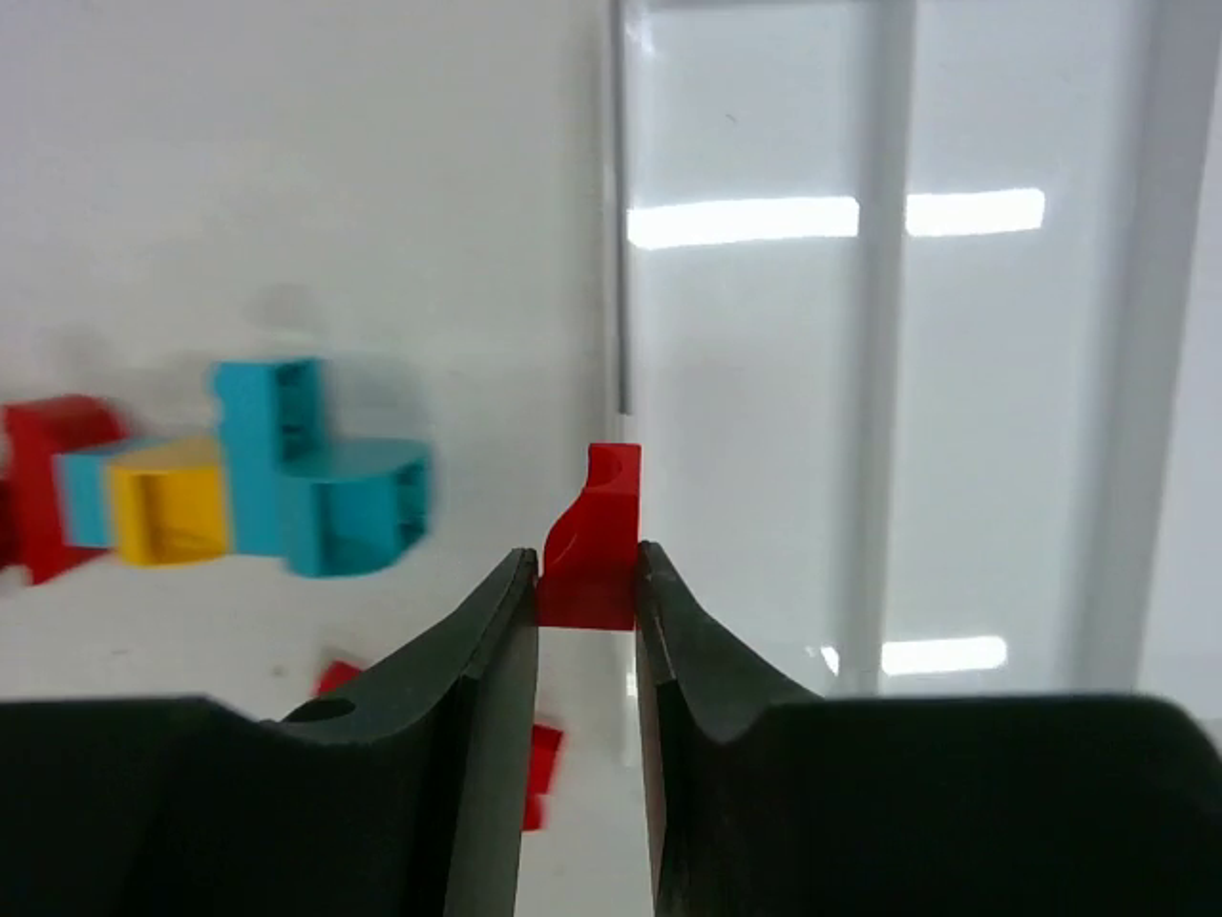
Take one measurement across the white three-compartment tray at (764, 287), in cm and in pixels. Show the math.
Actual size ~ 18.1 cm
Edges: (619, 346), (1179, 346)
Apparent size = 1179 - 619 = 560 px
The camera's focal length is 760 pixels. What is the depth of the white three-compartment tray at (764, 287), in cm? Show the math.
Depth = focal length * actual size / apparent size = 760 * 18.1 / 560 = 24.6 cm
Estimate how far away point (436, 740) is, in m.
0.068
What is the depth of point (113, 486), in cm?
23.0
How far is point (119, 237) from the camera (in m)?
0.274
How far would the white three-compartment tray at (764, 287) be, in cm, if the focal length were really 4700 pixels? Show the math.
Depth = focal length * actual size / apparent size = 4700 * 18.1 / 560 = 151.9 cm
